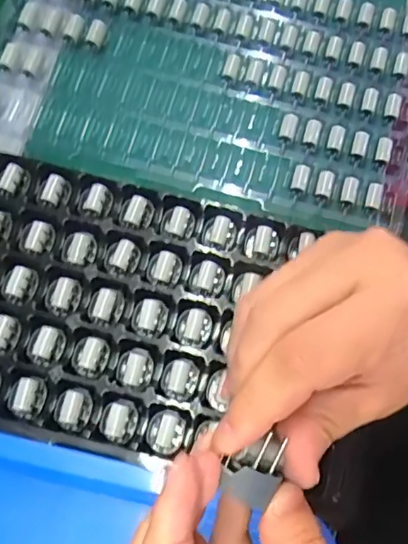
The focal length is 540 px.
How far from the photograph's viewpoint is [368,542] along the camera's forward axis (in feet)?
1.068

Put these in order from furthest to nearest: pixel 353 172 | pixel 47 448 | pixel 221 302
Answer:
pixel 353 172 → pixel 221 302 → pixel 47 448

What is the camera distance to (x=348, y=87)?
449 mm

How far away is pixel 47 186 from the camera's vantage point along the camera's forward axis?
42.3 cm

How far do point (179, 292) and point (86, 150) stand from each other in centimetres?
14.7

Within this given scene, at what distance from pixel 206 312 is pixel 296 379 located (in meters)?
0.206

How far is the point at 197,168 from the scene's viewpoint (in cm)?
43.9

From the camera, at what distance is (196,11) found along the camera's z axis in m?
0.477

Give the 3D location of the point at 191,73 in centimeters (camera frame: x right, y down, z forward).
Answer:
(-0.9, -16.6, 46.4)

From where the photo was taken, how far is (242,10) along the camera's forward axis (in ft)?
1.576

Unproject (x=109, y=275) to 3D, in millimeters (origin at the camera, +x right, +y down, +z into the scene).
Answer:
(-67, 3, 394)

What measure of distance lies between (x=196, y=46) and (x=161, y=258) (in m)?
0.193

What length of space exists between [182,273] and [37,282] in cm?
10.5

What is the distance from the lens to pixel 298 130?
0.439 meters

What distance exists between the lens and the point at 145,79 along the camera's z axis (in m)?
0.457

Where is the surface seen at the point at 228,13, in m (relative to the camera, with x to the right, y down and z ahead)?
(0.023, -0.224, 0.479)

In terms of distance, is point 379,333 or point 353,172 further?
point 353,172

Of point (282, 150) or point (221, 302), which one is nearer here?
point (221, 302)

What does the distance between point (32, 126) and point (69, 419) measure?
0.235 metres

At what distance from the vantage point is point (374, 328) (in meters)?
0.182

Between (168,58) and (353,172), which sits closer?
(353,172)

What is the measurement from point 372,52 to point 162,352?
318mm

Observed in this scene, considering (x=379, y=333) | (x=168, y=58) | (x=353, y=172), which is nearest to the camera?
(x=379, y=333)
